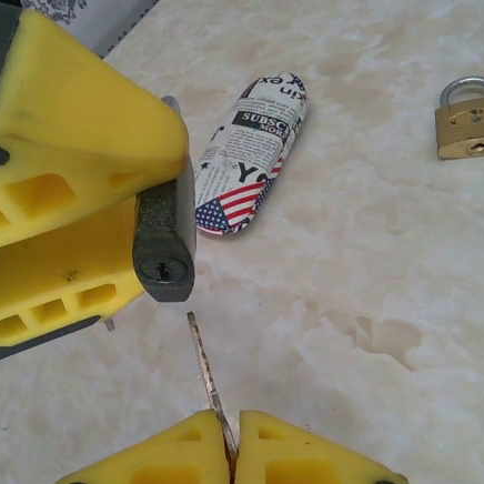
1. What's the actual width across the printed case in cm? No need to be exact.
6cm
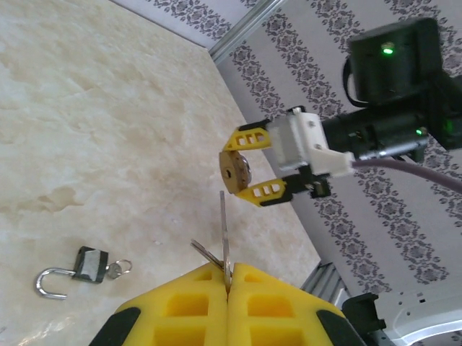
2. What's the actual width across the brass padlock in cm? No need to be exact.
3cm
